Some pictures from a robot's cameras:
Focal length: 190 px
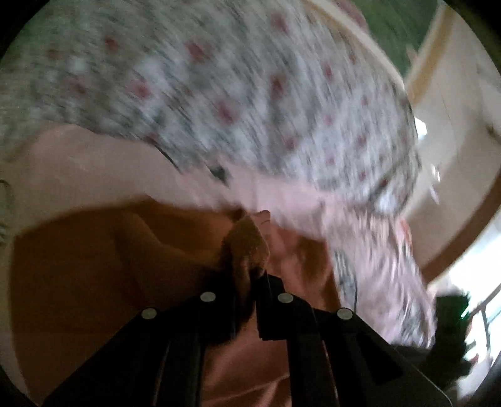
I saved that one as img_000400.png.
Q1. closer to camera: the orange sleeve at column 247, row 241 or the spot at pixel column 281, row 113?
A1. orange sleeve at column 247, row 241

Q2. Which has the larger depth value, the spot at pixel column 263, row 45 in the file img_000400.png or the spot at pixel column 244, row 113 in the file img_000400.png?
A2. spot at pixel column 244, row 113 in the file img_000400.png

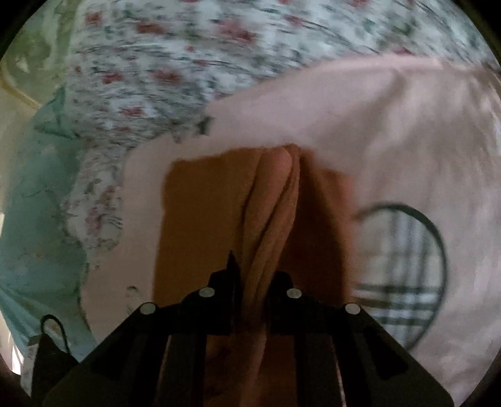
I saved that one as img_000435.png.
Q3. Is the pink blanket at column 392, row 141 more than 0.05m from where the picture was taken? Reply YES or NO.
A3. YES

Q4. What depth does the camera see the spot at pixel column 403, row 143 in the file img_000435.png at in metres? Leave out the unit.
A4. 0.113

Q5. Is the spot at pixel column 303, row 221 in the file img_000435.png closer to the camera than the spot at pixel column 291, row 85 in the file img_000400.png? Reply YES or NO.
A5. YES

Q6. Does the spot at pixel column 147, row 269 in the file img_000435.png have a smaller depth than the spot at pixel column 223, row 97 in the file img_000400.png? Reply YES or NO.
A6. NO

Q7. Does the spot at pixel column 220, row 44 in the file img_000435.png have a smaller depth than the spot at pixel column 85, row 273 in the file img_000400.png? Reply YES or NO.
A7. NO

